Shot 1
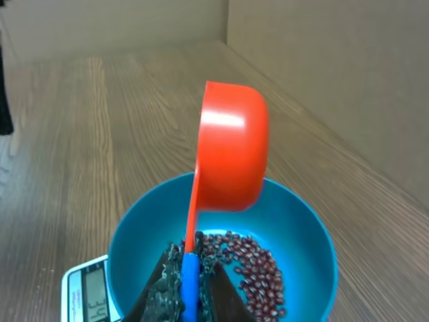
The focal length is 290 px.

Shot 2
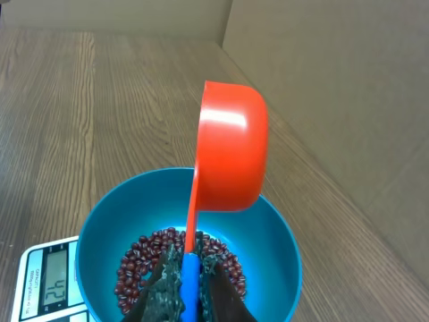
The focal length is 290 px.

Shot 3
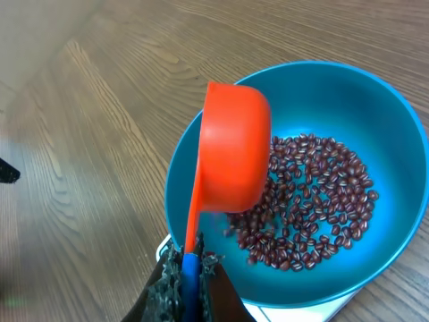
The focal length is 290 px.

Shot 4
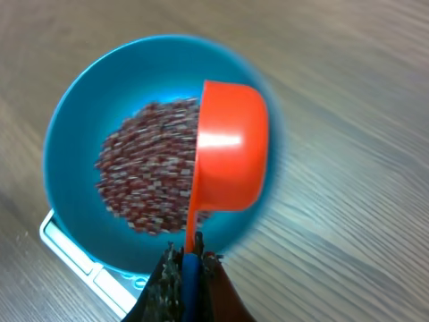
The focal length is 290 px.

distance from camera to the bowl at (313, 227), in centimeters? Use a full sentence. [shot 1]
The camera sees the bowl at (313, 227) at a depth of 23.7 cm.
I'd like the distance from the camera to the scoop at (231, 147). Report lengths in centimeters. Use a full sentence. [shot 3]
Relative to the camera, the scoop at (231, 147) sits at a depth of 11.7 cm.
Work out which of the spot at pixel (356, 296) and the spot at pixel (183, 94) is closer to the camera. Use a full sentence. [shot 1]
Between the spot at pixel (356, 296) and the spot at pixel (183, 94), the one that comes first in depth is the spot at pixel (356, 296).
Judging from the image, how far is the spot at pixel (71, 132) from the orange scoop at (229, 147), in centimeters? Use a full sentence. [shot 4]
The real-world distance between the spot at pixel (71, 132) and the orange scoop at (229, 147) is approximately 15.6 cm.
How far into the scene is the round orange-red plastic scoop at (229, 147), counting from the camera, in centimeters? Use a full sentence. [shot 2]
In camera coordinates, the round orange-red plastic scoop at (229, 147) has a depth of 11.2 cm.
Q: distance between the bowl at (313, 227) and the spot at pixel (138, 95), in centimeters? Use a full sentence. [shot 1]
Measured in 3D, the distance from the bowl at (313, 227) to the spot at pixel (138, 95) is 51.6 cm.
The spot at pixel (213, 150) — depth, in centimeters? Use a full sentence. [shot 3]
The camera sees the spot at pixel (213, 150) at a depth of 11.7 cm.
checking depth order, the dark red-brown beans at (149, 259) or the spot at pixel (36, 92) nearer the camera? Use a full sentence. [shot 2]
Looking at the dark red-brown beans at (149, 259) and the spot at pixel (36, 92), the camera sits closer to the dark red-brown beans at (149, 259).
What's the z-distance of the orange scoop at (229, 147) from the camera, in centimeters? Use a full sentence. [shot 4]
Measured from the camera, the orange scoop at (229, 147) is 11.9 cm away.
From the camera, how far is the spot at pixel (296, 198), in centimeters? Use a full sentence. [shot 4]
Measured from the camera, the spot at pixel (296, 198) is 28.0 cm away.
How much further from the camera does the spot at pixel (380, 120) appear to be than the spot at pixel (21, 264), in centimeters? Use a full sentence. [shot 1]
With the spot at pixel (21, 264) set to zero depth, the spot at pixel (380, 120) sits at 11.5 cm.
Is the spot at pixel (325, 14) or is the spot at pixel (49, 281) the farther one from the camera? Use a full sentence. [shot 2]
Seen from the camera, of the spot at pixel (325, 14) and the spot at pixel (49, 281) the further one is the spot at pixel (325, 14).
